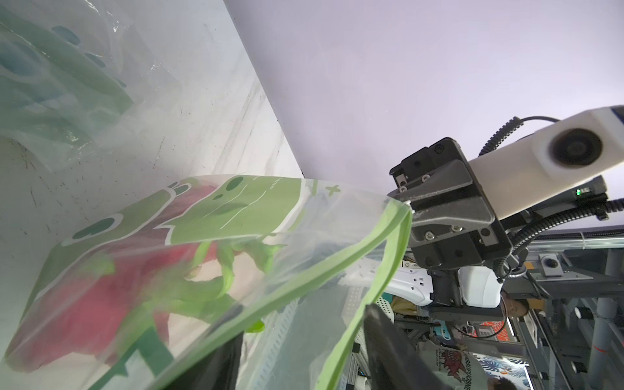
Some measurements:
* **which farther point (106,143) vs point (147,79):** Point (147,79)
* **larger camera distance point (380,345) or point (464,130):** Point (464,130)
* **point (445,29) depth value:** 46.6 cm
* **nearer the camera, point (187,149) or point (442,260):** Point (442,260)
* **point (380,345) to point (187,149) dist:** 40.5 cm
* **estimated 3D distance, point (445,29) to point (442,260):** 49.9 cm
